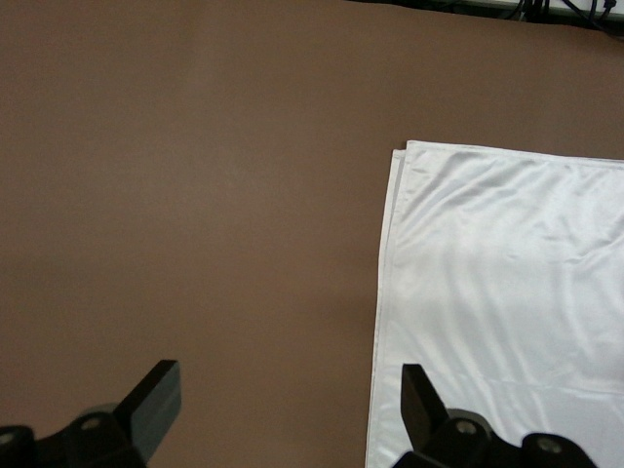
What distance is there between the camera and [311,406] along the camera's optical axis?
57.8 centimetres

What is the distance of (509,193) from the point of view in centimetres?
55.7

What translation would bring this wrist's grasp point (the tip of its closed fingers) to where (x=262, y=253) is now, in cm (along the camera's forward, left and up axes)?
(40.2, 6.8, 4.0)

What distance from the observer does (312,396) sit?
57.8 cm

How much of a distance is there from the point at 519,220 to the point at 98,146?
636 millimetres

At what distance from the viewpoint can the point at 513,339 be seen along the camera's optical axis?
570mm

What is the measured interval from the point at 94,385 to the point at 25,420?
11.7cm

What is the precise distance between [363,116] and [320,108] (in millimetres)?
64

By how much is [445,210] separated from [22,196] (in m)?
0.633

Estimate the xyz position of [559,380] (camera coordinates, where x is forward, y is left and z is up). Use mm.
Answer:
(573, -374, -218)

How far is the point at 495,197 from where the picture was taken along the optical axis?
55.8cm

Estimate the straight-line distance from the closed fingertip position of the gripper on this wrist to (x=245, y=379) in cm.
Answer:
45.1

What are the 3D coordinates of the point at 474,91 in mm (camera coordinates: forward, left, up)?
(551, -234, 216)

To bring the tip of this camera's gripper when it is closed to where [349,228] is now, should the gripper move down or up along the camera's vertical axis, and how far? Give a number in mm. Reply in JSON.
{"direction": "up", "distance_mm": 76}

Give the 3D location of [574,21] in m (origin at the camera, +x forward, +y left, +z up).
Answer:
(0.551, -0.381, 0.318)

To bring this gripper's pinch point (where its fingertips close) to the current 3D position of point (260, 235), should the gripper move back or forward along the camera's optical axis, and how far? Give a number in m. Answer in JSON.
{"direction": "forward", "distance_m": 0.401}

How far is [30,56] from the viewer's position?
55.3 centimetres

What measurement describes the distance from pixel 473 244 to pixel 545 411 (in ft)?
0.934

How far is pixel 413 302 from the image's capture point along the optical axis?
56.8cm

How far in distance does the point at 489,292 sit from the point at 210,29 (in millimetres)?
569

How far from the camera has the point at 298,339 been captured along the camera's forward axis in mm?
573

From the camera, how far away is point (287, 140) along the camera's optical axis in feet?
1.830
